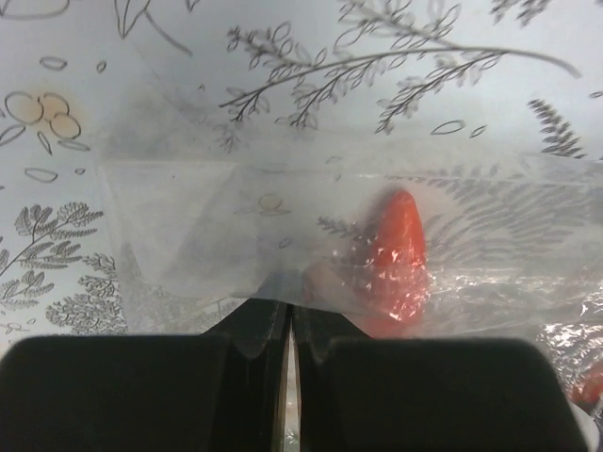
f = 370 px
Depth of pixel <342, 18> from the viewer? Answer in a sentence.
The distance from the camera to pixel <342, 18> comes out to 0.083 m.
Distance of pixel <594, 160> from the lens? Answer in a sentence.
The range from the camera to pixel <594, 160> is 0.115 m.
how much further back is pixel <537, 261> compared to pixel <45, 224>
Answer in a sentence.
The camera's distance to pixel <537, 261> is greater than its distance to pixel <45, 224> by 0.026 m.
